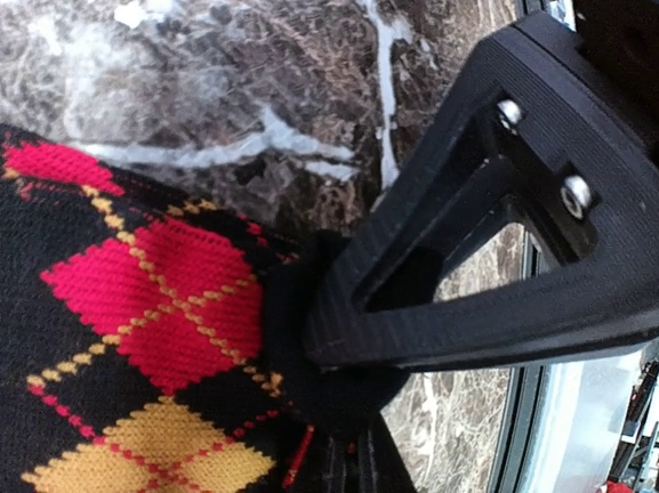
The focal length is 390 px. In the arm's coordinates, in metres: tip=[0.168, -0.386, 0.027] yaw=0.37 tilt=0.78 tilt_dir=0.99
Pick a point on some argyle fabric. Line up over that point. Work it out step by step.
Argyle fabric: at (135, 384)
Spot straight below the gripper: (317, 405)
Offset right in the picture ≈ -0.049 m
Offset up in the picture ≈ 0.022 m
Picture right, in the arm's axes = (cos(yaw), sin(yaw)) = (cos(0.37), sin(0.37)) = (0.932, 0.362)
Picture up, in the arm's axes = (-sin(yaw), cos(yaw)) = (-0.362, 0.932)
Move = offset right · picture right + offset up · picture up = -0.049 · (0.932, 0.362) + 0.022 · (-0.362, 0.932) = (-0.054, 0.003) m
New position = tip + move = (0.168, -0.386) + (-0.054, 0.003) = (0.114, -0.383) m
Length of the move = √((-0.054)² + 0.003²) = 0.054 m
Lined up to begin with (within 0.02 m)? 0.054 ≥ 0.02, so no
